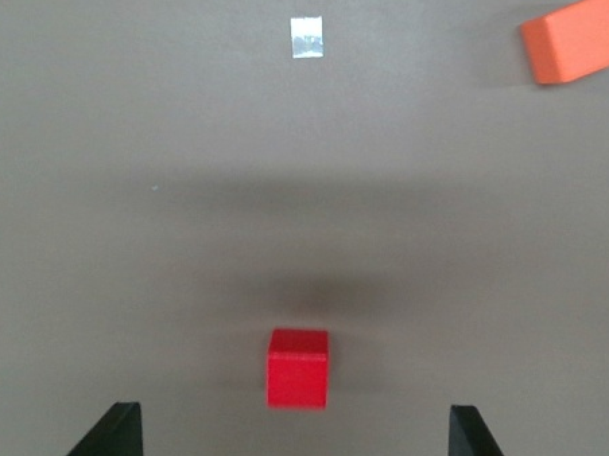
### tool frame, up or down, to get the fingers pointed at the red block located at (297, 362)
down

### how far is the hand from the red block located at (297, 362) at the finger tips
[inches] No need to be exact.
10 inches

